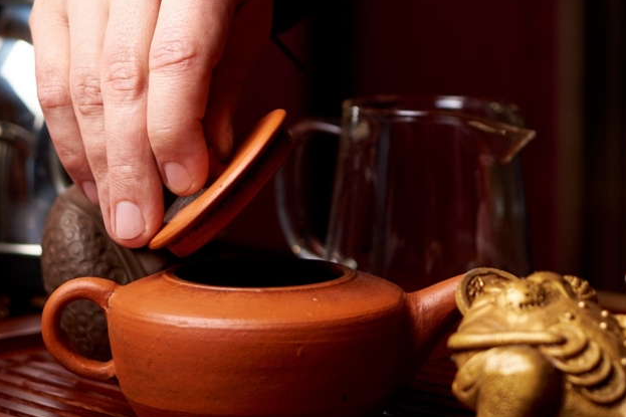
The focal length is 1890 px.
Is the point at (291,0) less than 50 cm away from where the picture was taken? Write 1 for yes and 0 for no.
0
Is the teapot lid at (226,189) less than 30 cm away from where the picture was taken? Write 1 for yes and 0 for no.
0
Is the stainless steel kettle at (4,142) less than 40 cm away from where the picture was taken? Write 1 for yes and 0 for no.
0
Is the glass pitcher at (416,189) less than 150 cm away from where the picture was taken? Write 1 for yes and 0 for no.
1
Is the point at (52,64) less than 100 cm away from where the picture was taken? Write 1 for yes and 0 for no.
1
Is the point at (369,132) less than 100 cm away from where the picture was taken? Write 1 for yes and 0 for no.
1
